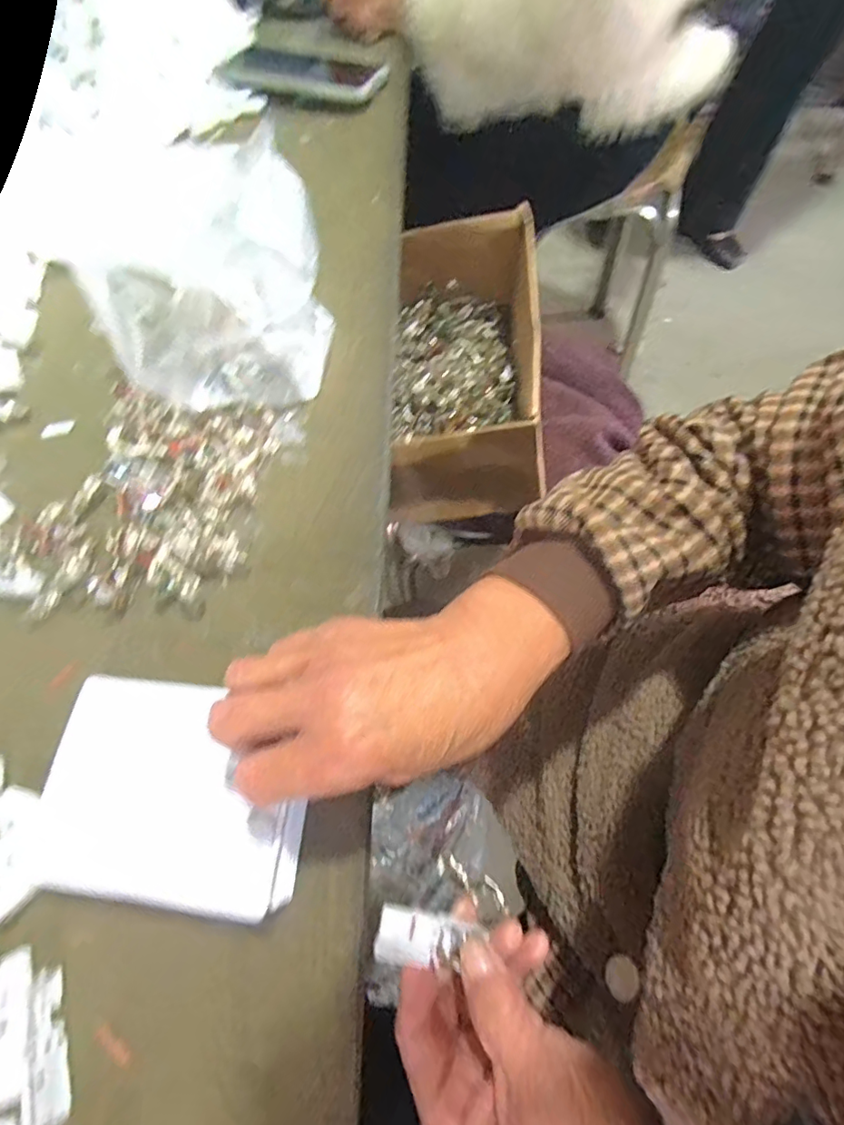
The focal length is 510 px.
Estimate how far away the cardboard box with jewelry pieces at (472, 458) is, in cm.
53.0
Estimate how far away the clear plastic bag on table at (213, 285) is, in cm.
33.4
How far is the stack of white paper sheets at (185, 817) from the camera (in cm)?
26.1
